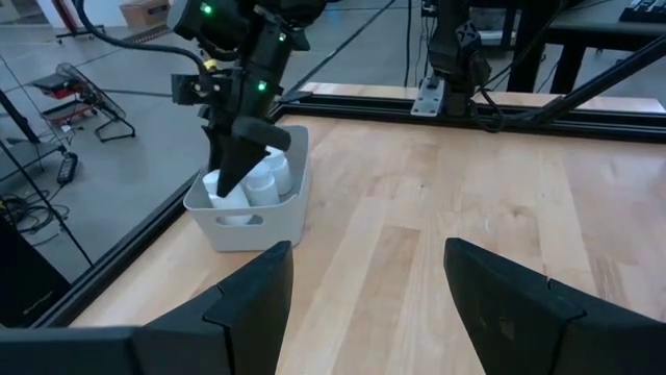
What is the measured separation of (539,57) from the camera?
942 millimetres

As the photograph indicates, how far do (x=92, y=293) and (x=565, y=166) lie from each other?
672 mm

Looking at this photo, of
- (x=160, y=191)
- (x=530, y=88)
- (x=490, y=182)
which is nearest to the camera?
(x=490, y=182)

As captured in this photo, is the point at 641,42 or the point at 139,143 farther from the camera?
the point at 139,143

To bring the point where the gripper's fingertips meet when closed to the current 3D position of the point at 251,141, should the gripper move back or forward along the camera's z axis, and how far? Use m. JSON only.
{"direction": "forward", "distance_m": 0.238}

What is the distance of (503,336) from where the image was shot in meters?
0.07

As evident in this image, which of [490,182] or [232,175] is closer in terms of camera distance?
[232,175]

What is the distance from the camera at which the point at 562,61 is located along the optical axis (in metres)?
1.29

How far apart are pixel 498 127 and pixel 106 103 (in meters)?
3.14

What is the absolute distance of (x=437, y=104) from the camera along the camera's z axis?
654 millimetres

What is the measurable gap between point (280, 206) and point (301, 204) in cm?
4.2

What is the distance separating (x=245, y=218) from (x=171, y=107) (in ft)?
10.37

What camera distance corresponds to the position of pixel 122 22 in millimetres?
4989

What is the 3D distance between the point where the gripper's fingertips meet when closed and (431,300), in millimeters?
282

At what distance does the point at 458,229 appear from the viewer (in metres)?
0.43

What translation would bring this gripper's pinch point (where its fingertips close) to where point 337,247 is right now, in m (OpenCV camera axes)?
(-0.008, 0.052, 0.319)

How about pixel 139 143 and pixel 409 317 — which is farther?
pixel 139 143

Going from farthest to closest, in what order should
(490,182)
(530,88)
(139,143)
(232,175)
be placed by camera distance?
(139,143) > (530,88) > (490,182) > (232,175)

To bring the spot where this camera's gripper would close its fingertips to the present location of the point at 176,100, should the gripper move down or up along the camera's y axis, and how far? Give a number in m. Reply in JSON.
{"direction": "up", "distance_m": 0.111}

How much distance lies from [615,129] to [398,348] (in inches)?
20.62

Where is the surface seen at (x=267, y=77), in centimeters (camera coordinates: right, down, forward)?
(-7.5, -12.6, 37.4)

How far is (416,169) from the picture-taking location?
0.54 meters

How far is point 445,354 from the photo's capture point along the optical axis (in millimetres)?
312

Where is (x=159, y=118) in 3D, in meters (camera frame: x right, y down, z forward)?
(-1.548, -0.640, 2.947)

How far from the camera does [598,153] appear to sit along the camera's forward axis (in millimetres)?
529

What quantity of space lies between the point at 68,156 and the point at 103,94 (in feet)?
2.21

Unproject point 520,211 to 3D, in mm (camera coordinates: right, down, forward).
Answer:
(246, 28, 446)
